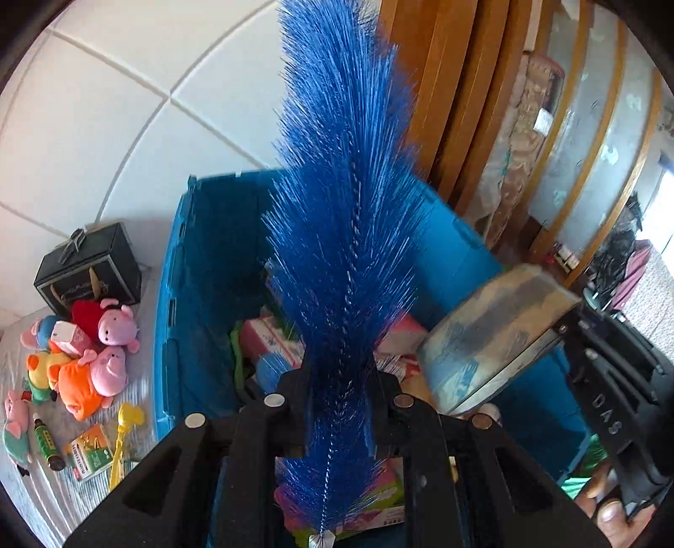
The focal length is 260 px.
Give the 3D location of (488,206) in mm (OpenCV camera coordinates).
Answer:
(546, -283, 782)

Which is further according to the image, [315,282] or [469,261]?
[469,261]

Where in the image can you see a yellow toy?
[122, 426]

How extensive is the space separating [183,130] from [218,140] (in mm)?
88

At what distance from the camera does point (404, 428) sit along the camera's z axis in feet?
0.227

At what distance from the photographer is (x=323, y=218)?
0.093 metres

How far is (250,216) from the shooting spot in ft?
1.430

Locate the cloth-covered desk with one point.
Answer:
[25,476]

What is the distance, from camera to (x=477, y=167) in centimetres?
70.8

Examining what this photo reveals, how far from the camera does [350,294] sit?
0.318 ft

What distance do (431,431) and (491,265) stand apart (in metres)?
0.328

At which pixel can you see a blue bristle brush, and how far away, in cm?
[346, 202], 8.9 cm

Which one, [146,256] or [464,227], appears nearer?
[464,227]

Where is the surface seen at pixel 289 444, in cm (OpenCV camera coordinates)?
(-1.3, 4.5, 6.3)

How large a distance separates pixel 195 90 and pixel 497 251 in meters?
1.393

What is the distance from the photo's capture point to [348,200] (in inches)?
3.50

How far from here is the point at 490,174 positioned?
0.741 metres

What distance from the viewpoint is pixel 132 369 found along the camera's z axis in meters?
0.380

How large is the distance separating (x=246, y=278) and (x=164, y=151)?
13.52 inches

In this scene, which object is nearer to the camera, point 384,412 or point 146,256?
point 384,412
